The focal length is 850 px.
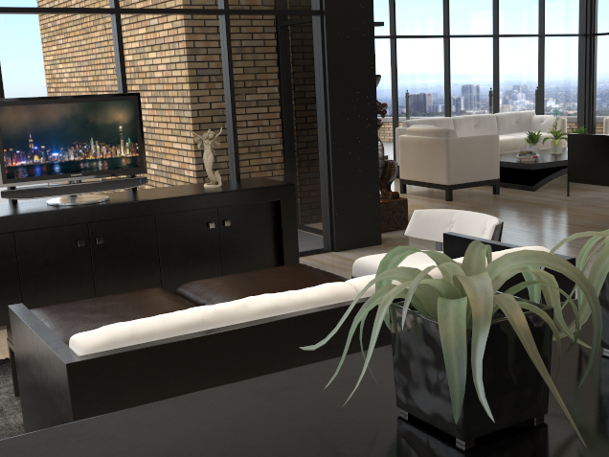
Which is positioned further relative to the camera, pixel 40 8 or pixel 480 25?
pixel 480 25

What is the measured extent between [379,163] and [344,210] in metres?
1.02

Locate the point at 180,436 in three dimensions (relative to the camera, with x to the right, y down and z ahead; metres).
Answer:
(-0.16, 0.26, 1.07)

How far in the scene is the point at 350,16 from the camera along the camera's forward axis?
7.17m

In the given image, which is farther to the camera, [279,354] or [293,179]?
[293,179]

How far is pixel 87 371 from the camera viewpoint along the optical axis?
2.44 m

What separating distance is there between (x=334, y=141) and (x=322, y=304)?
4.51m

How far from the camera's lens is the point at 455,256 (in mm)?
3985

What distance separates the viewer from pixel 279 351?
2741mm

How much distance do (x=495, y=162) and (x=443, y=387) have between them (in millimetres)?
9554

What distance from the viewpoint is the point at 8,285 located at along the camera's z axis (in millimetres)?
5510

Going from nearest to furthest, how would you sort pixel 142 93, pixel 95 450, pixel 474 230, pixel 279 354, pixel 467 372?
pixel 467 372, pixel 95 450, pixel 279 354, pixel 474 230, pixel 142 93

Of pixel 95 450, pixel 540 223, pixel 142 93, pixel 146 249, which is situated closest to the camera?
pixel 95 450

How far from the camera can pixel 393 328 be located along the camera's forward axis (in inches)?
42.5

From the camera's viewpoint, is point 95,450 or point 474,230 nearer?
point 95,450

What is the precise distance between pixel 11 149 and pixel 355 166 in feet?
9.59

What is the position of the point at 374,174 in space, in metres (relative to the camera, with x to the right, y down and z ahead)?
(0.63, -0.47, 7.49)

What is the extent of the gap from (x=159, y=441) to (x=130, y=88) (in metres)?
5.65

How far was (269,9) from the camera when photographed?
6.91 m

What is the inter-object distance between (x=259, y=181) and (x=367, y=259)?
1.75 meters

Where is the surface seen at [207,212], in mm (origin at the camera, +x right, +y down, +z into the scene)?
(-689, -114, 6108)

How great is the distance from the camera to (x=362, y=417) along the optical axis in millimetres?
1097

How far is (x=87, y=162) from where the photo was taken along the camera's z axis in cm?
587
